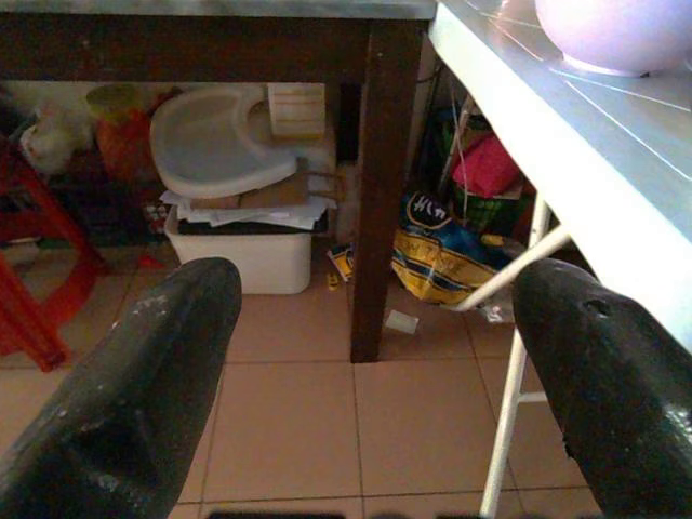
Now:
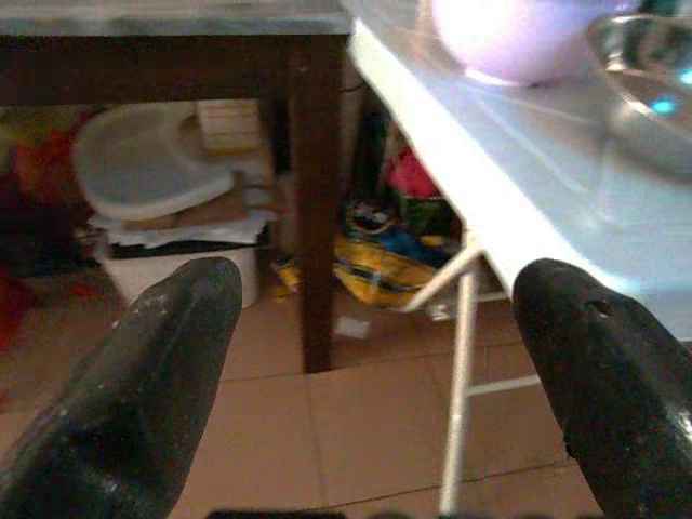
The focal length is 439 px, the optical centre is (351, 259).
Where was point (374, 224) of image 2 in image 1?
[433, 219]
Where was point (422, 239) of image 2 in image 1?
[481, 238]
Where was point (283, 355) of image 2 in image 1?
[332, 342]
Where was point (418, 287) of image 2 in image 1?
[475, 286]
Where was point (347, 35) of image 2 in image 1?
[430, 20]
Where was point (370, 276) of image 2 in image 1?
[425, 271]
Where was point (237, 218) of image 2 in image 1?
[297, 204]
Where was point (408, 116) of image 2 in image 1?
[492, 102]
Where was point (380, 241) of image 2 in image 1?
[437, 237]
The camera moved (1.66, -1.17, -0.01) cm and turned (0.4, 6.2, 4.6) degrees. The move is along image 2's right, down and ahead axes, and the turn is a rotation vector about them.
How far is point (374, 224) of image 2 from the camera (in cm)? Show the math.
Same point in image 1: (433, 219)
Lens distortion: small
Corrected for the turn = (433, 219) rotated by (-0.4, -6.2, -4.6) degrees = (381, 218)
Shift in x = 381 - 374 = 7 px, too small to triangulate
Estimated depth ~ 93.1 cm
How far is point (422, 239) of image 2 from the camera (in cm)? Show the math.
Same point in image 1: (481, 238)
Lens distortion: small
Corrected for the turn = (481, 238) rotated by (-0.4, -6.2, -4.6) degrees = (429, 233)
Shift in x = 429 - 422 = 7 px, too small to triangulate
Estimated depth ~ 89.5 cm
